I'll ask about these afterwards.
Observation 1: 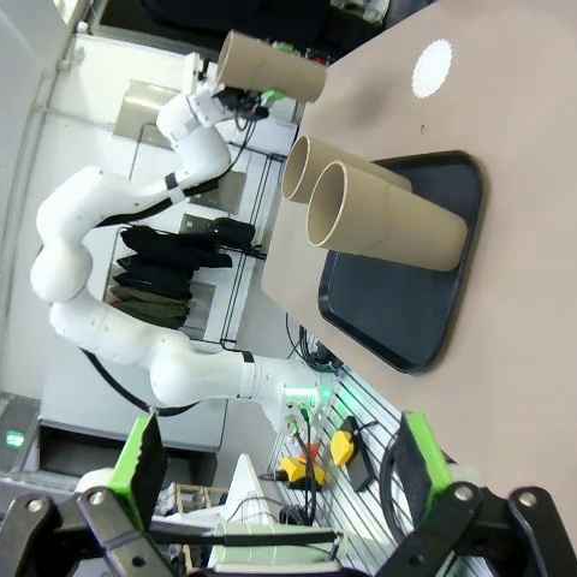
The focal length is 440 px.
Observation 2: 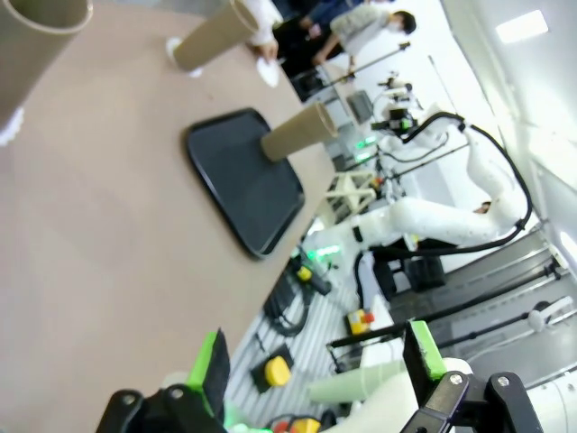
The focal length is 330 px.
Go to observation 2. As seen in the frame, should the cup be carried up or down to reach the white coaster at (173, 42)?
up
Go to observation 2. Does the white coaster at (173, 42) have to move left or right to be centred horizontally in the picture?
right
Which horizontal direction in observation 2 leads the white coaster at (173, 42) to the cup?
right
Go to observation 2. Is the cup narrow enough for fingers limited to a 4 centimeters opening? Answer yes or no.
No
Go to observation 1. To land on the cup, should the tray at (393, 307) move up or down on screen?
up
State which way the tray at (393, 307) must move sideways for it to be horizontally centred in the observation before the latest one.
left
